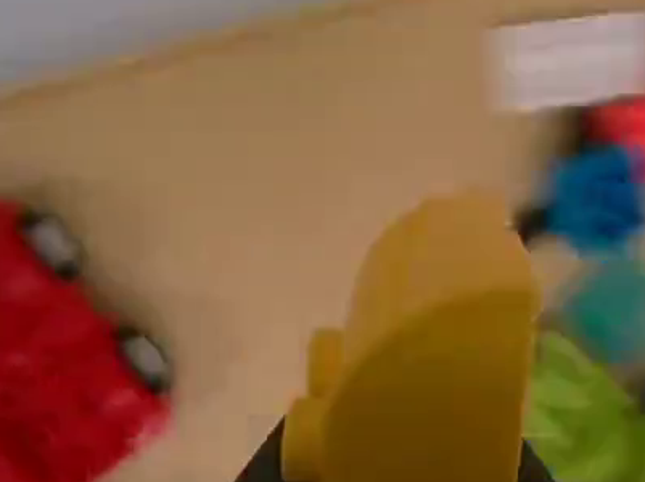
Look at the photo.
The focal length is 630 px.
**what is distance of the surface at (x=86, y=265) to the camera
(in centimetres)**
Approximately 22.4 cm

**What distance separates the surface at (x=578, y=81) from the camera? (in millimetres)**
Approximately 223 mm

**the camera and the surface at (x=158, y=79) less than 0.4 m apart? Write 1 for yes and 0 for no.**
1

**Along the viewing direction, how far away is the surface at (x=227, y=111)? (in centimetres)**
Approximately 21.8 cm

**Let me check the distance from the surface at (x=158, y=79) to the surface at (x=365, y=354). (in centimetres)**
Approximately 17.3 cm

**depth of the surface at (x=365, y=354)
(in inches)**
Approximately 2.6 in

